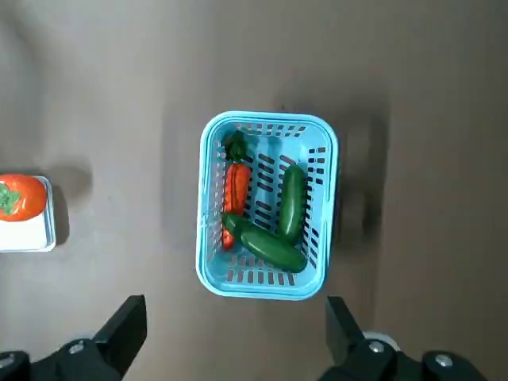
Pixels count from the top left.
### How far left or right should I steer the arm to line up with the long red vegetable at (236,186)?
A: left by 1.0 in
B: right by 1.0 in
A

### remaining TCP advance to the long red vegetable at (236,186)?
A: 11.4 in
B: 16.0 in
B

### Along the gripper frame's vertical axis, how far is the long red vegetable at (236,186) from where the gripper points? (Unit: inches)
up by 0.7 in

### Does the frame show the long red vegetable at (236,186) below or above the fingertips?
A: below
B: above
B

